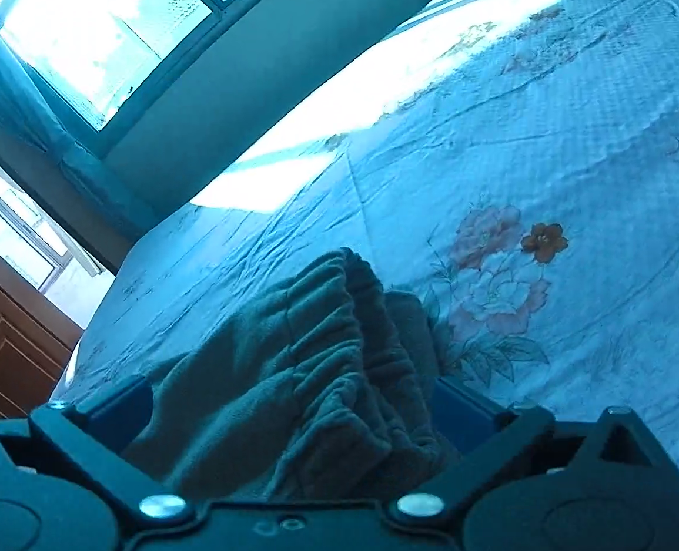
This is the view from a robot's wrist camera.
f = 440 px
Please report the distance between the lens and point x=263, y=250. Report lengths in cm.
~55.5 cm.
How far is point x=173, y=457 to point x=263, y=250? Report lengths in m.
~0.318 m.
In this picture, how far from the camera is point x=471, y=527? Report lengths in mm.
~52 mm.
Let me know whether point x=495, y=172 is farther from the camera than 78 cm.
No.
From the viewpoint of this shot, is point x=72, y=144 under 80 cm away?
No.
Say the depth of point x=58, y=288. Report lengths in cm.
~368.2 cm.
